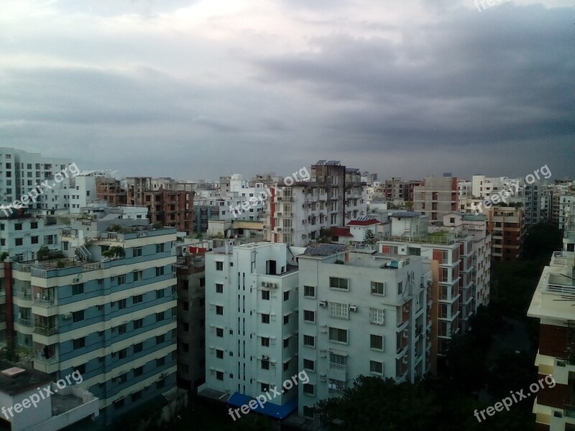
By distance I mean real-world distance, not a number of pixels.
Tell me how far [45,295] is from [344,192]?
37304 mm

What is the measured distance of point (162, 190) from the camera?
54.2m

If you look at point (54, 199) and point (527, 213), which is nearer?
point (54, 199)

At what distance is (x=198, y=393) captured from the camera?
2266 centimetres

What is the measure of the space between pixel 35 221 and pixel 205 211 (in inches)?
1251

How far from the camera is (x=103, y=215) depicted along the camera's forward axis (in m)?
29.0

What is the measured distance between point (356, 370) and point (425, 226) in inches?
540

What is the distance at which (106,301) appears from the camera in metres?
19.4

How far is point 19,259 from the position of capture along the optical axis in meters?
24.5

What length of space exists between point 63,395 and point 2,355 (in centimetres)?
655

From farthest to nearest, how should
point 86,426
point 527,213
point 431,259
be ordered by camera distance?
point 527,213
point 431,259
point 86,426

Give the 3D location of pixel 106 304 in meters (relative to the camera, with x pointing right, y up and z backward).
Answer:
(-7.70, -3.77, -19.38)

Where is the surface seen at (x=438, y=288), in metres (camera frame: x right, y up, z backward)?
(8.43, -4.06, -25.44)

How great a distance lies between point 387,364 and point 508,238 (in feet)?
131

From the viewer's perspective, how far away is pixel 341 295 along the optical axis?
19609 millimetres

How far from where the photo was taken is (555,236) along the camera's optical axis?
54219 mm

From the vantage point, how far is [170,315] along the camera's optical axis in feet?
73.9

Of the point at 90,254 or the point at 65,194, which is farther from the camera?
the point at 65,194

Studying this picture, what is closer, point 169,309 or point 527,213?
point 169,309

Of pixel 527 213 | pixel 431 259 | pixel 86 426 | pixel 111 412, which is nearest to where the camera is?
pixel 86 426

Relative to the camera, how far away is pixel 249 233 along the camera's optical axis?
52.7 m

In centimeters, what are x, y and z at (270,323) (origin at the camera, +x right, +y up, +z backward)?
(-79, -506, -2138)

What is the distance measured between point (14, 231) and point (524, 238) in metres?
57.0
